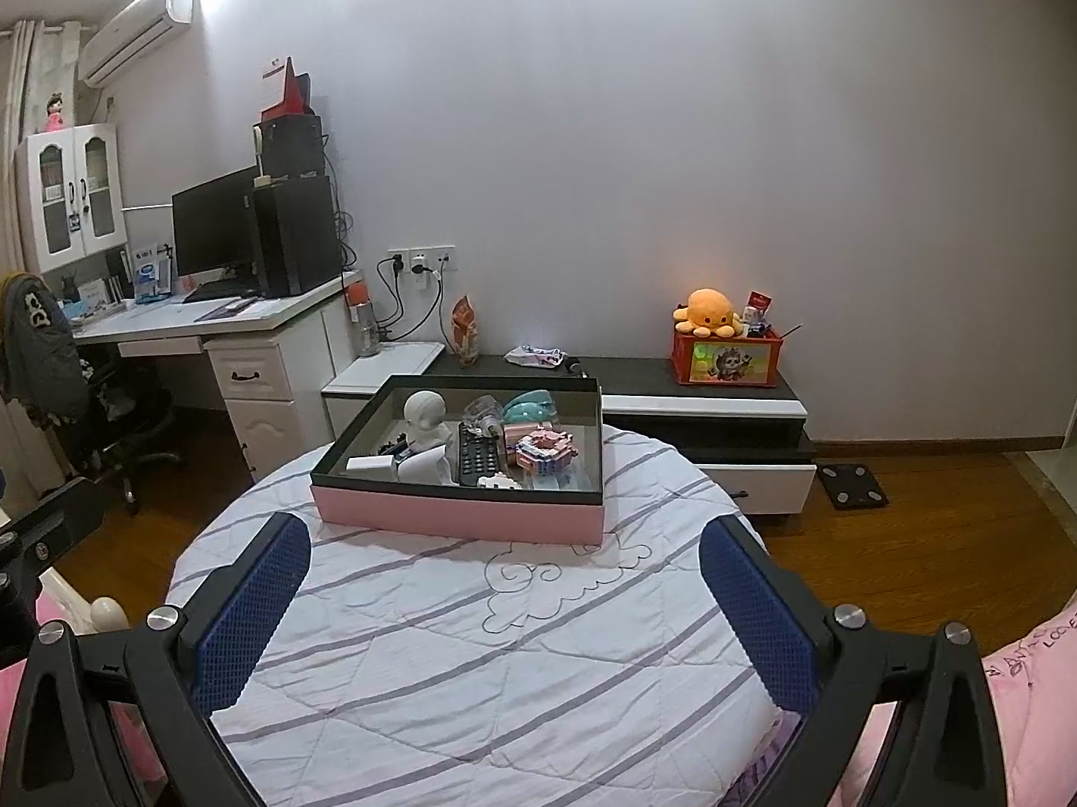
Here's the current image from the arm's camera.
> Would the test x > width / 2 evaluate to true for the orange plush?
yes
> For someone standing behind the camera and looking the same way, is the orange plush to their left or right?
right
